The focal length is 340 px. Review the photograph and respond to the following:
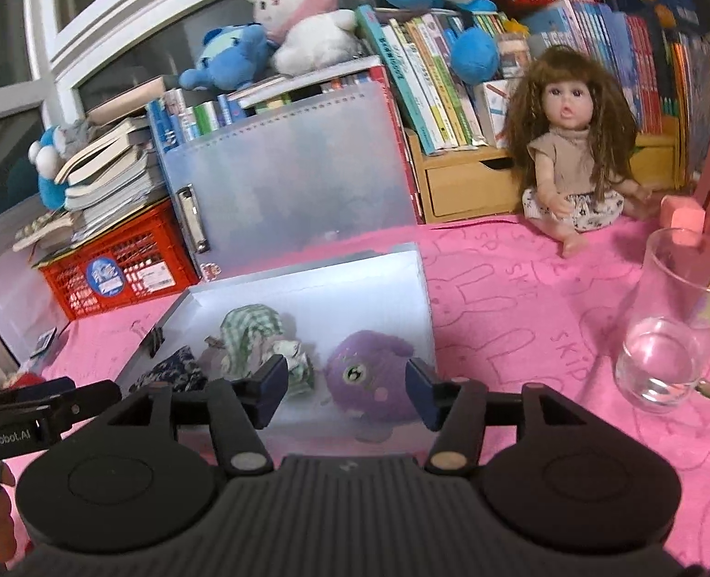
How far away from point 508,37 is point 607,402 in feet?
1.544

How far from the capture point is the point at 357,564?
0.034 metres

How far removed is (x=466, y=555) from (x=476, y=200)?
467 mm

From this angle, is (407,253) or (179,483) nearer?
(179,483)

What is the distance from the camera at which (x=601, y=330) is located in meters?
0.225

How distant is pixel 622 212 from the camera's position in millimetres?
341

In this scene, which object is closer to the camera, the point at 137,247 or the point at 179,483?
the point at 179,483

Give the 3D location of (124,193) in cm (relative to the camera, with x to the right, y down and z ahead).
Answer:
(-34.7, -14.2, 41.7)

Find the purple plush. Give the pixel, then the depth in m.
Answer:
[372, 374], 0.215 m

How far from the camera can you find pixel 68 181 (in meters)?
0.404

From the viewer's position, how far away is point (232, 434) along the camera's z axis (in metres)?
0.066

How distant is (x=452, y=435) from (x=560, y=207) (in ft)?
1.040

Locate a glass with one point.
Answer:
(666, 337)

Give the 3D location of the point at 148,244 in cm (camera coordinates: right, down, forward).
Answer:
(-32.7, -6.9, 46.9)

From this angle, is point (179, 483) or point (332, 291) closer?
point (179, 483)

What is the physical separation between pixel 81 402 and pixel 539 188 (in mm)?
459

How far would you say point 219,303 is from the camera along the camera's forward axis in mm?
406

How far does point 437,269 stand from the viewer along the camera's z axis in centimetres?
36.4

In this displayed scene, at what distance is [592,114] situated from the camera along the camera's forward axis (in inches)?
11.58
